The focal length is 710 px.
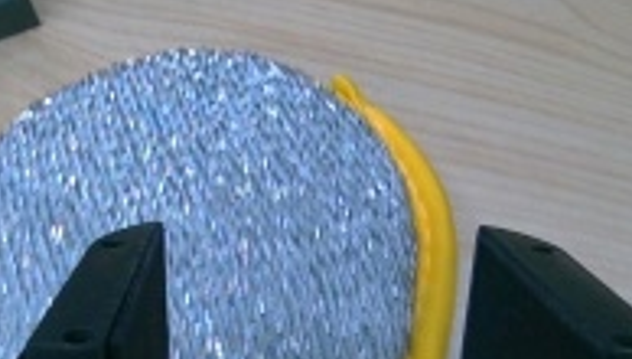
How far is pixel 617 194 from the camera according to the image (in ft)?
0.618

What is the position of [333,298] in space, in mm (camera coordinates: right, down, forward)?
(3, 24, 139)

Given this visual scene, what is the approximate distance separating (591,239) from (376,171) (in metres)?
0.062

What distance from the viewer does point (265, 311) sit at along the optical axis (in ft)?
0.450

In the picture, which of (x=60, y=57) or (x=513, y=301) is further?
(x=60, y=57)

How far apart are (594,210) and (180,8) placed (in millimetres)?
134

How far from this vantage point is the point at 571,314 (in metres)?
0.078

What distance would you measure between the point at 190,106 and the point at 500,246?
0.091m

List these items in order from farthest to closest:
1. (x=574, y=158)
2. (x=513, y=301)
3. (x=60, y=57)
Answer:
(x=60, y=57) → (x=574, y=158) → (x=513, y=301)

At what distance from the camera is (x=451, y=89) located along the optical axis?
0.679ft

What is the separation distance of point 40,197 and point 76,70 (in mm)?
72

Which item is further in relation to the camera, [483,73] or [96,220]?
[483,73]

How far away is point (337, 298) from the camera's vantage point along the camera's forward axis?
13.9cm

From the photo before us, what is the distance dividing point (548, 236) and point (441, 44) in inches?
2.66

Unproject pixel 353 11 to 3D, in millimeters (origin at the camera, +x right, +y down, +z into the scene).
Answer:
(11, -50, 224)

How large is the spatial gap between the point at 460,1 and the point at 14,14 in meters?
0.135

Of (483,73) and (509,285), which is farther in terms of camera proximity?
(483,73)

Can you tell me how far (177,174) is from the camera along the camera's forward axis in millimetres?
154

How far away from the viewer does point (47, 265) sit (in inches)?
5.61

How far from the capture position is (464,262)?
176 mm

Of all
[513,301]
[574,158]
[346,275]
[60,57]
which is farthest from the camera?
[60,57]

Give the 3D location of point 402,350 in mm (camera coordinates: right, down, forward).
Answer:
(17, 33, 136)

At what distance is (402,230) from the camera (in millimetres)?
150
